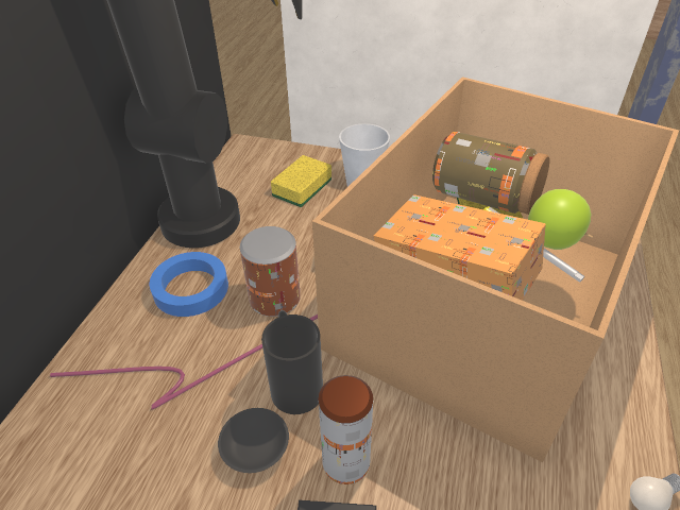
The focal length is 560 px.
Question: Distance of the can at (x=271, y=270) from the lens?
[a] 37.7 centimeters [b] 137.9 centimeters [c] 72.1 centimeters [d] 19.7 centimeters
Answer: c

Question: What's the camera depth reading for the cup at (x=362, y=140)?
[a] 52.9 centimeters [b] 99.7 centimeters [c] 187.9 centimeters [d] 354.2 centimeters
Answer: b

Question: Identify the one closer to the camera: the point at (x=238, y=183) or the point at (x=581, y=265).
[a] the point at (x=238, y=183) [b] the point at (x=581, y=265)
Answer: b

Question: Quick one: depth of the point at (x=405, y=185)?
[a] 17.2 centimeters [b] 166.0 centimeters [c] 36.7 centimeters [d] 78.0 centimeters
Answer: d

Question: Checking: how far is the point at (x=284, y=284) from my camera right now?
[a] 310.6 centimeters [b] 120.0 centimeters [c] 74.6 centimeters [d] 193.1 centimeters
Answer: c

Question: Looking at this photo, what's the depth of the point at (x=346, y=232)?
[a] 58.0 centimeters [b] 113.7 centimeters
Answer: a

